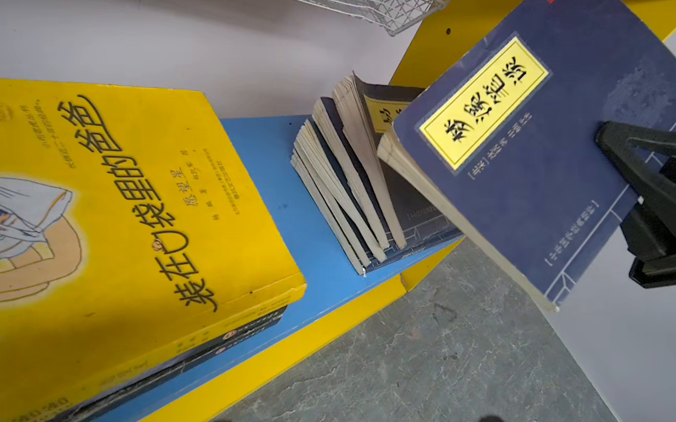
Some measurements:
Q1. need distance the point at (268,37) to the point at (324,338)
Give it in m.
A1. Close to 0.357 metres.

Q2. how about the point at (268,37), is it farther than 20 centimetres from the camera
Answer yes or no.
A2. Yes

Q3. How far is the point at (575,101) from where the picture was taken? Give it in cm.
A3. Approximately 21.6 centimetres.

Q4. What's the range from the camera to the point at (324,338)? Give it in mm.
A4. Around 401 millimetres.

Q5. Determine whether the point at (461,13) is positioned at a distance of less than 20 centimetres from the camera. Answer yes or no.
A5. No

